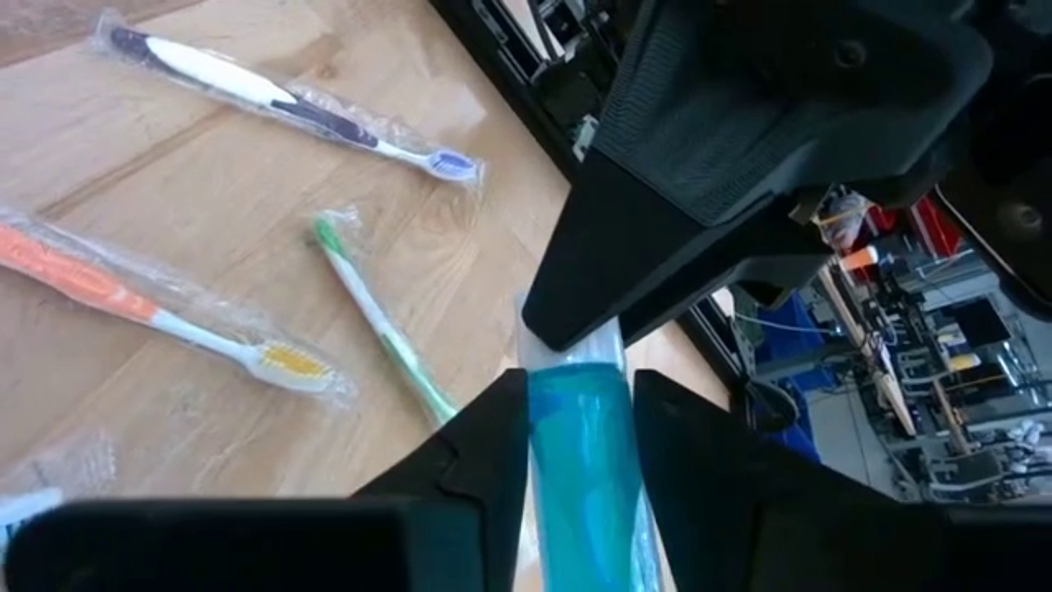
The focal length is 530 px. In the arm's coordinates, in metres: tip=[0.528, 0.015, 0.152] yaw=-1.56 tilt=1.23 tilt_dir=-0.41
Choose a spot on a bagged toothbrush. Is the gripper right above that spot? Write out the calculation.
Bagged toothbrush: pixel (283, 99)
Going straight down, the gripper lands at: (247, 520)
Gap right in the image ≈ -0.053 m (as if seen from straight overhead; perspective puts the point's pixel right of the landing spot)
Gap up in the image ≈ 0.181 m
Image right, in the arm's axes = (cos(yaw), sin(yaw)) = (cos(-1.56), sin(-1.56)) = (0.011, -1.000)
Image up, in the arm's axes = (-sin(yaw), cos(yaw)) = (1.000, 0.011)
Move = gap right * image right + gap up * image up = -0.053 * (0.011, -1.000) + 0.181 * (1.000, 0.011) = (0.180, 0.055) m
Target = tip + move = (0.528, 0.015) + (0.180, 0.055) = (0.708, 0.070) m
Length of the move = sqrt(0.180^2 + 0.055^2) = 0.188 m
Lined up (within 0.02 m)? 0.188 >= 0.02, so no
